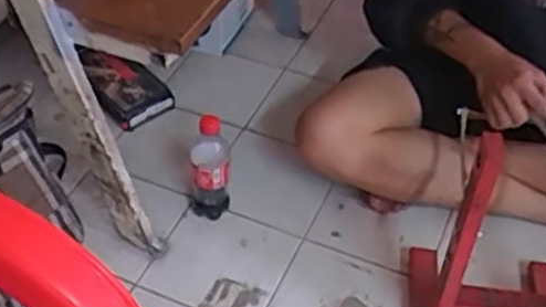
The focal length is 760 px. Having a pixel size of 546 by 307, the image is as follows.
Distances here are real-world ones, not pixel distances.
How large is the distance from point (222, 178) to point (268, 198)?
187mm

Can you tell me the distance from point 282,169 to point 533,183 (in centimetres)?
45.5

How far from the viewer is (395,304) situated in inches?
48.80

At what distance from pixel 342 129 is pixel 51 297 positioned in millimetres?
824

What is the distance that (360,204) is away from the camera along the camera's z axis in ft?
4.642

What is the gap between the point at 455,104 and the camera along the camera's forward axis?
1334 millimetres

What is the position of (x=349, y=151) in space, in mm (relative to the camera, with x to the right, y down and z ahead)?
(123, -2, 1260)

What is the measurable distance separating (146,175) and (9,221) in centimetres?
95.3

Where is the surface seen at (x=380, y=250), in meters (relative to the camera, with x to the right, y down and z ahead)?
(0.186, 0.169, 1.346)

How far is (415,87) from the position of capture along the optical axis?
55.86 inches

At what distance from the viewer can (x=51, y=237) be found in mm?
491

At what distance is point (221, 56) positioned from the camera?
1.799m

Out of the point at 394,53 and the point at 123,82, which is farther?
the point at 123,82

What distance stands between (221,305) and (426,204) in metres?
0.417

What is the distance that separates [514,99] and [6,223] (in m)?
0.942

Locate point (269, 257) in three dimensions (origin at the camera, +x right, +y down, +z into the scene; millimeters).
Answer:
(-8, 179, 1306)

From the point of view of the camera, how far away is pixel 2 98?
3.319 feet

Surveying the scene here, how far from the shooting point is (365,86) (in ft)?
4.451

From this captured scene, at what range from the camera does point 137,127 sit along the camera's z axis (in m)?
1.507
